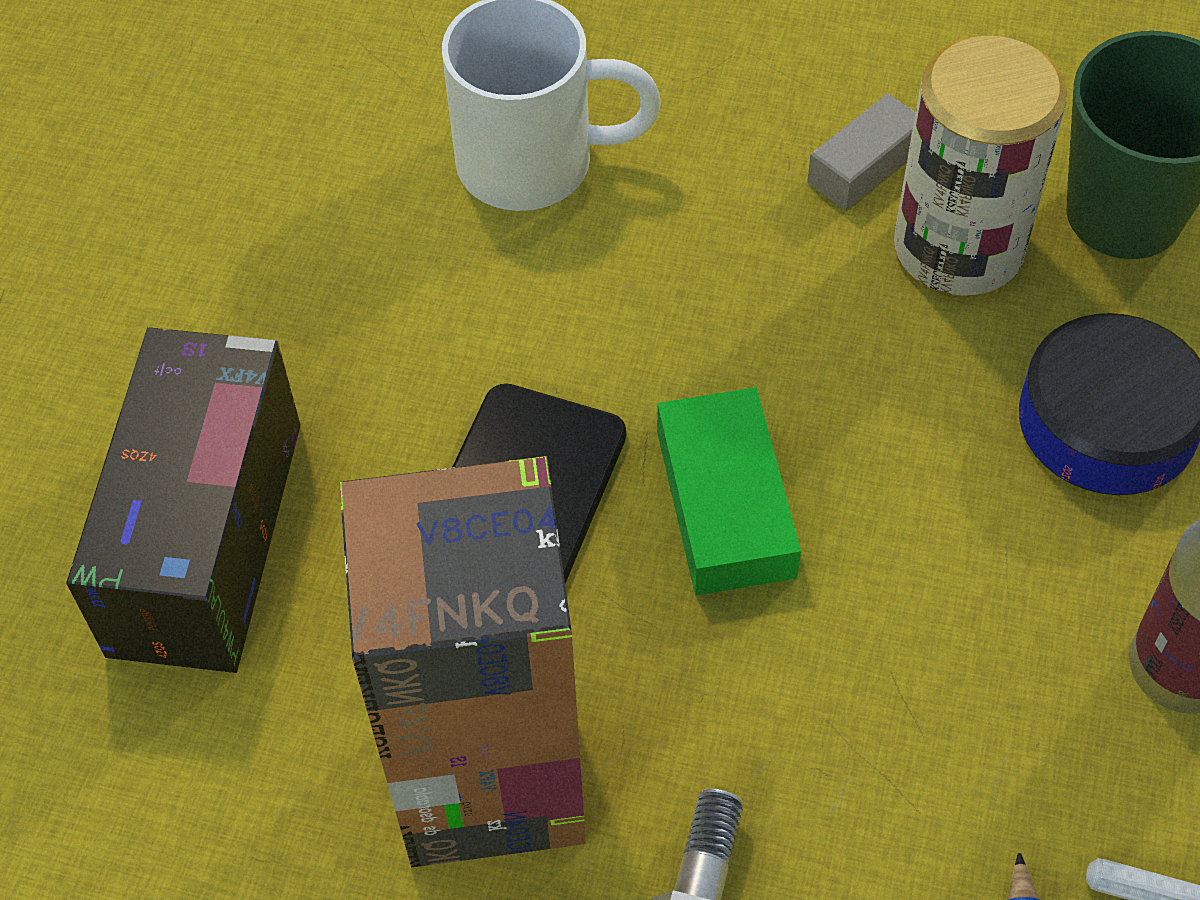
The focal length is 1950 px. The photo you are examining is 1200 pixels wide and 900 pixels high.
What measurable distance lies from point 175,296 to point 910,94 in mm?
402

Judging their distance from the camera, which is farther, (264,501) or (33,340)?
(33,340)

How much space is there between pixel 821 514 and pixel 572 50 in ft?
0.885

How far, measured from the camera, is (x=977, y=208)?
911 mm

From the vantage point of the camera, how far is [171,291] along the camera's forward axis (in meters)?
0.984

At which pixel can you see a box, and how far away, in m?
(466, 657), 0.662 m

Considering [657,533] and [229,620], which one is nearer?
[229,620]

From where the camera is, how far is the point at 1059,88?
0.884m

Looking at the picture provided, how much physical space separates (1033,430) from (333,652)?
0.339 metres

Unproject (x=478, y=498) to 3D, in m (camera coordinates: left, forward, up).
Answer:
(0.043, 0.683, -0.017)

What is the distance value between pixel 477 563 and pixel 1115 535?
0.362 m

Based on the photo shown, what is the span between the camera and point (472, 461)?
36.10 inches

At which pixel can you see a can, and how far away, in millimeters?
(1112, 404), 896 millimeters

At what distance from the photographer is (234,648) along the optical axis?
2.821 feet

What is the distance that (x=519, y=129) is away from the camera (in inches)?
37.61

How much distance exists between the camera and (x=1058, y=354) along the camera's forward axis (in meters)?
0.911

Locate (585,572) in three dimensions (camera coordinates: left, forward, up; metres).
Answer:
(0.007, 0.894, -0.056)

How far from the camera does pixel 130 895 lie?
2.675 ft

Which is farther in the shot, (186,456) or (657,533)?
(657,533)
